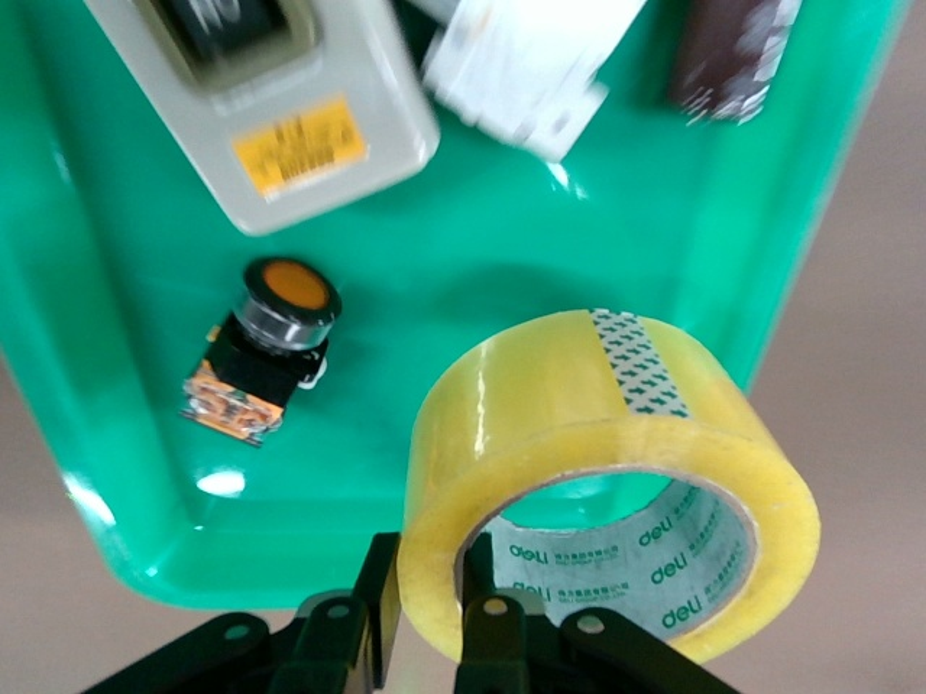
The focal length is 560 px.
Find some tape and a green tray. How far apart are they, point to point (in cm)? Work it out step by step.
Tape: pixel (576, 396), depth ≈ 12.5 cm
Green tray: pixel (670, 220), depth ≈ 20.3 cm
Offset in the image plane ≈ 7.6 cm
Depth offset = 20.3 − 12.5 = 7.8 cm
Total distance = √(offset in the image plane² + depth offset²) = √(7.6² + 7.8²) = 10.9 cm
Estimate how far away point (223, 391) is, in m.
0.20
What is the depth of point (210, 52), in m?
0.12
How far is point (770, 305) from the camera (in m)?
0.19
